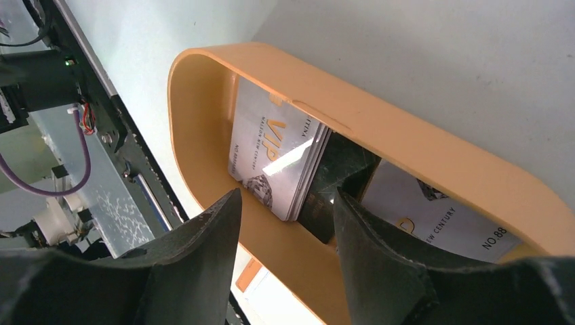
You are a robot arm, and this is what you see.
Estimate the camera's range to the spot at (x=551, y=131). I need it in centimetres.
Close to 9.3 cm.
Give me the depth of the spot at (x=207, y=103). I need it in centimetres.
Roughly 17.2 cm from the viewpoint.
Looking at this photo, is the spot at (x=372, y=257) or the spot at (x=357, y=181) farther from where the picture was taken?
The spot at (x=357, y=181) lies farther out.
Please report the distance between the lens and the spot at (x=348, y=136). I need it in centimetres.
I'd estimate 9.1 cm.
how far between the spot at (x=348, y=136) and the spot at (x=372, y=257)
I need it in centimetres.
That's roughly 3.7 cm.
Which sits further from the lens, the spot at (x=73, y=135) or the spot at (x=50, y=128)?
Probably the spot at (x=50, y=128).
